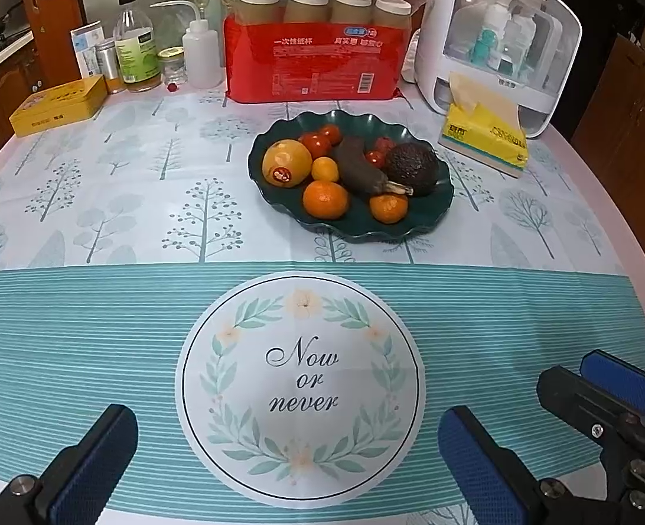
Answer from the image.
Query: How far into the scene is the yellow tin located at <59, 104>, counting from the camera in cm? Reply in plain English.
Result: The yellow tin located at <59, 104> sits 46.8 cm from the camera.
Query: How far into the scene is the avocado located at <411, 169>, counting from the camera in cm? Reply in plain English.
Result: The avocado located at <411, 169> sits 37.9 cm from the camera.
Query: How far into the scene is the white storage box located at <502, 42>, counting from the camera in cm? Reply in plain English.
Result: The white storage box located at <502, 42> sits 49.4 cm from the camera.
